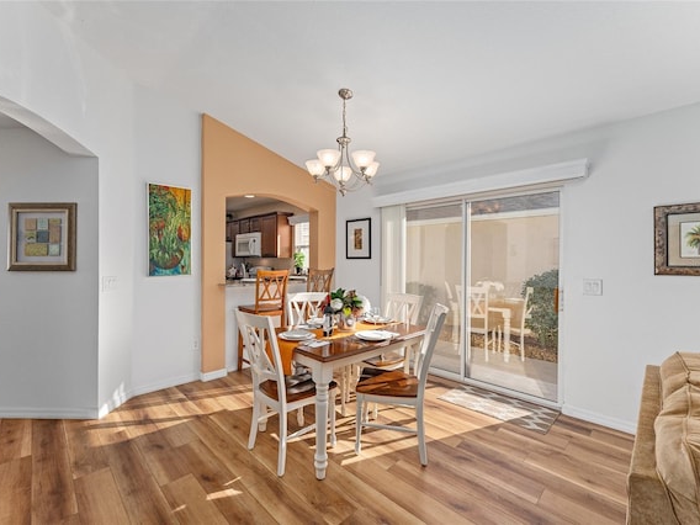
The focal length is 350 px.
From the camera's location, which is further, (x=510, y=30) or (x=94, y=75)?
(x=94, y=75)

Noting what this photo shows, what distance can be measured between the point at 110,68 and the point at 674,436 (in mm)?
4226

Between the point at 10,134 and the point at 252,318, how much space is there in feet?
8.90

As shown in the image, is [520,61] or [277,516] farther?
[520,61]

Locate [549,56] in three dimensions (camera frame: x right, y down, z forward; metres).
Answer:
(1.29, -1.35, 2.32)

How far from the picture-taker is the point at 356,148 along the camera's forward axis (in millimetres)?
3894

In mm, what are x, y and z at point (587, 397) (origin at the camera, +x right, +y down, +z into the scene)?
(2014, 1149, 3048)

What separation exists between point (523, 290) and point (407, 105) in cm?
208

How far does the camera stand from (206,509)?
6.09 feet

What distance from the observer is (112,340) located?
306cm

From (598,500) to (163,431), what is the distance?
294cm

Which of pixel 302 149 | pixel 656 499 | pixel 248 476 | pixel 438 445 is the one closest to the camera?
pixel 656 499

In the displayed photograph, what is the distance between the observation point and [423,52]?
8.03 feet

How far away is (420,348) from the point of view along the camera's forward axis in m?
2.71

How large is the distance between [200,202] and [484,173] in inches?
121

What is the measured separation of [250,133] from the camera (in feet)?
13.3

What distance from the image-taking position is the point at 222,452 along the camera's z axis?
240cm

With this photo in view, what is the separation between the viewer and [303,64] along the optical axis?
2774 millimetres

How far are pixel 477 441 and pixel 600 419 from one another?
1.16 meters

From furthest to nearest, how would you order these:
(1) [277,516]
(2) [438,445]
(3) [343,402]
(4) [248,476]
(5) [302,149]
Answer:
(5) [302,149] → (3) [343,402] → (2) [438,445] → (4) [248,476] → (1) [277,516]

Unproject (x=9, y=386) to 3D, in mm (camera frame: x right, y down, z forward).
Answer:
(-2881, 1046, 2823)

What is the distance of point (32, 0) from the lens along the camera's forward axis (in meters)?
2.12

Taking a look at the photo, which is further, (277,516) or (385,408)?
(385,408)
